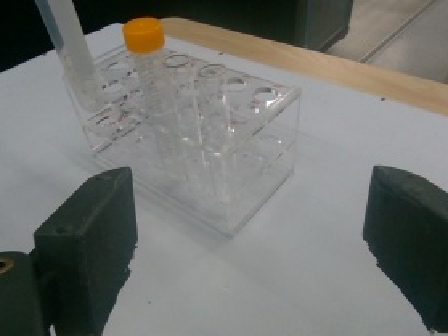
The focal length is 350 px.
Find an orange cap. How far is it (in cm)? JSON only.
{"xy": [142, 29], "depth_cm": 18.0}
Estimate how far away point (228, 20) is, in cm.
138.0
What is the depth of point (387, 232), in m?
0.093
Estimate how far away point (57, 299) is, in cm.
7.1
